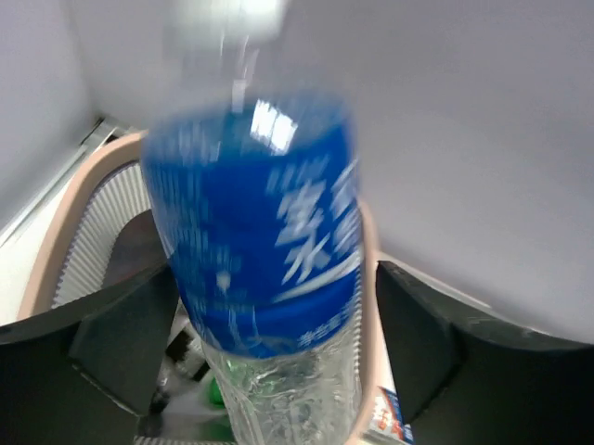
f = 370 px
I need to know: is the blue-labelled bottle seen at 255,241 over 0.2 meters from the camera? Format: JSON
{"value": false}

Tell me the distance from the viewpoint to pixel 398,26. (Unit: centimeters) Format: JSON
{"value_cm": 36.3}

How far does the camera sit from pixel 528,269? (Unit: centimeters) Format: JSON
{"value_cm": 60.0}

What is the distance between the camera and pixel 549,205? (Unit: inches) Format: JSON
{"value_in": 18.8}

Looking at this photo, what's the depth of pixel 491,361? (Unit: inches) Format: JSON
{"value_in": 2.5}

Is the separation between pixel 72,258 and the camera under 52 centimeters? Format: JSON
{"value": true}

